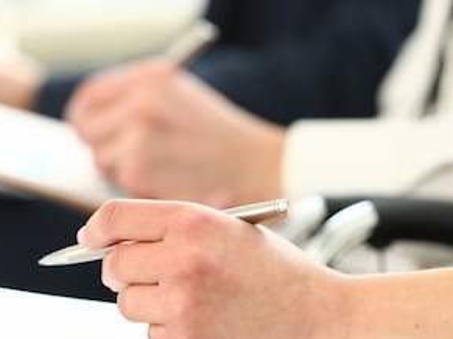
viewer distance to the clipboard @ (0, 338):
1.028 m
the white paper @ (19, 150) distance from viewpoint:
1.409 m
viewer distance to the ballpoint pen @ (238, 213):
1.056 m
